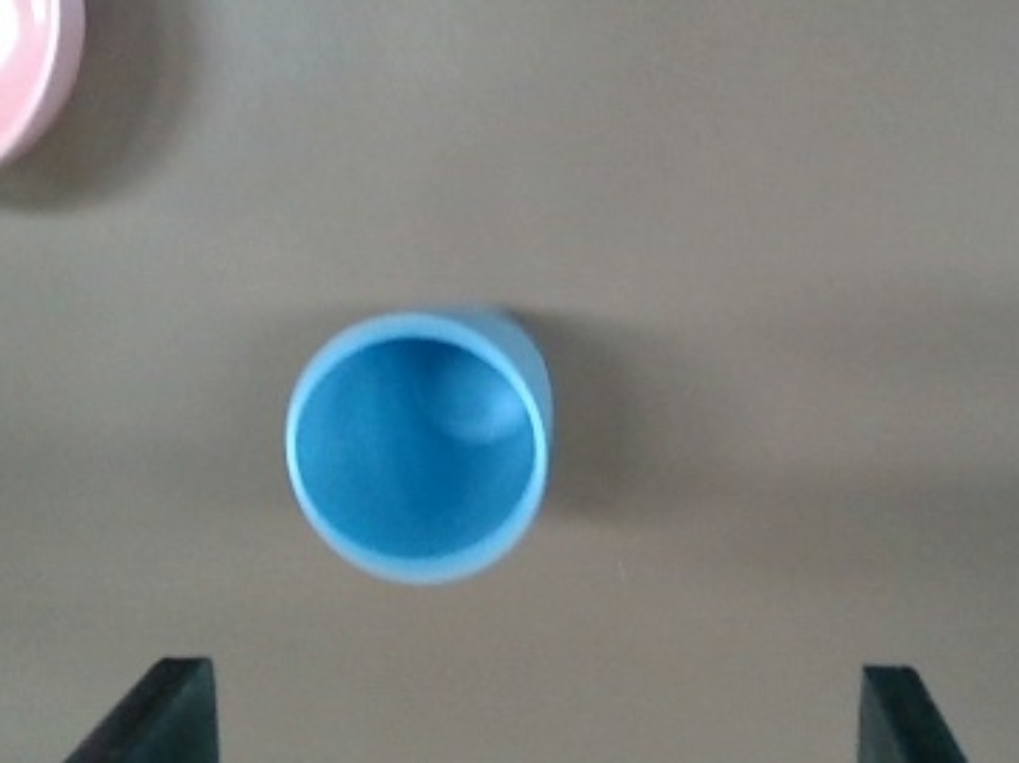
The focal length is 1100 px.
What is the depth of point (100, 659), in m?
0.454
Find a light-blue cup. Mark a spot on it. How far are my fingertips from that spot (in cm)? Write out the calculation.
Where the fingertips would meet: at (548, 693), depth ≈ 16.4 cm
Light-blue cup: at (421, 409), depth ≈ 42.2 cm
Ahead = object depth − fingertip depth = 42.2 − 16.4 = 25.8 cm
Right of the fingertips ≈ -6.5 cm
Down from the fingertips ≈ -1.5 cm
Straight-line distance = √(ahead² + right² + down²) = √(25.8² + (-6.5)² + (-1.5)²) = 26.6 cm
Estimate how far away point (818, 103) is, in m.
0.409
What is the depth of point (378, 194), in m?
0.420
